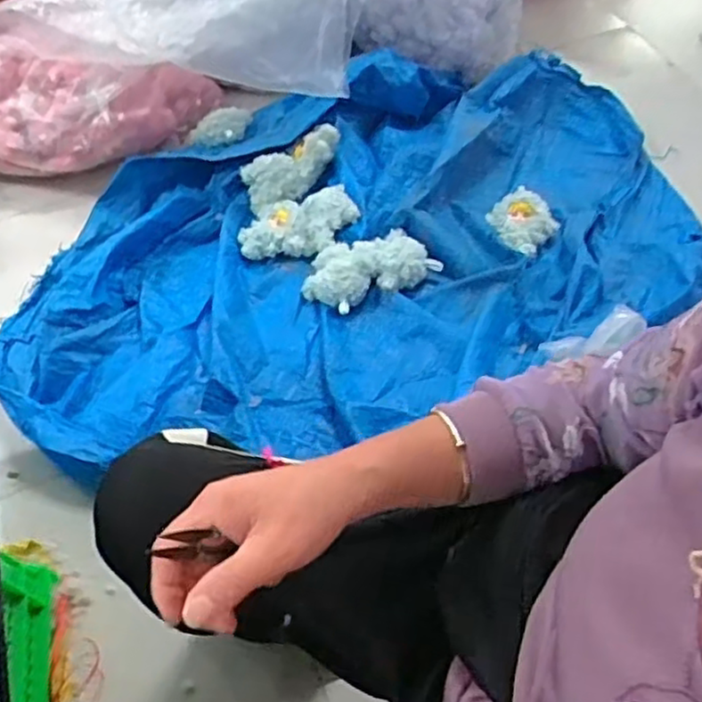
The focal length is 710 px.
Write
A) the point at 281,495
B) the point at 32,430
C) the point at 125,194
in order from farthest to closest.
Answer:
the point at 125,194 → the point at 32,430 → the point at 281,495

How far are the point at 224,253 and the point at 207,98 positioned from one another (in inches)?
17.32

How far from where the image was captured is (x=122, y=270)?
1242 mm

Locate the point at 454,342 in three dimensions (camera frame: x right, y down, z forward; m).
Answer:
(0.171, -0.014, 1.164)

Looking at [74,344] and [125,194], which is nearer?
[74,344]

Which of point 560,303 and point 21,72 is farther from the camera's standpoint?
point 21,72

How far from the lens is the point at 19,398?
1.074 m

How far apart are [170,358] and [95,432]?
17.0 cm

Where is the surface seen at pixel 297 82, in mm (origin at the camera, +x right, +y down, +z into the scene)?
(-90, -457, 1201)

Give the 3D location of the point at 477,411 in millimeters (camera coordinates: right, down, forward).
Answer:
(87, 42, 487)

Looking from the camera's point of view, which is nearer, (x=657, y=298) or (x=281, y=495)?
(x=281, y=495)

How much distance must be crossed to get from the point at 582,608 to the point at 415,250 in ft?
3.020

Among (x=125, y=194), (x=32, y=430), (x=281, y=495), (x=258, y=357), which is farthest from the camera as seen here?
(x=125, y=194)

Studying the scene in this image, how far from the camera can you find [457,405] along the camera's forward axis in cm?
49.5

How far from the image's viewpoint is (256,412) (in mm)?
1098

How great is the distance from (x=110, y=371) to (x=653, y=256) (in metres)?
0.883

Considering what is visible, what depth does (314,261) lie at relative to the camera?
124.5 cm

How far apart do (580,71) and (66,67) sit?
97.5 cm

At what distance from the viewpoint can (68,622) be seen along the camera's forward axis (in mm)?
941

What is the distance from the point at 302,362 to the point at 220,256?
0.827ft

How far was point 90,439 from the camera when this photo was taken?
1.047 meters

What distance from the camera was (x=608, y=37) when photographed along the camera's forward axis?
1.594 metres

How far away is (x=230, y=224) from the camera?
1285mm
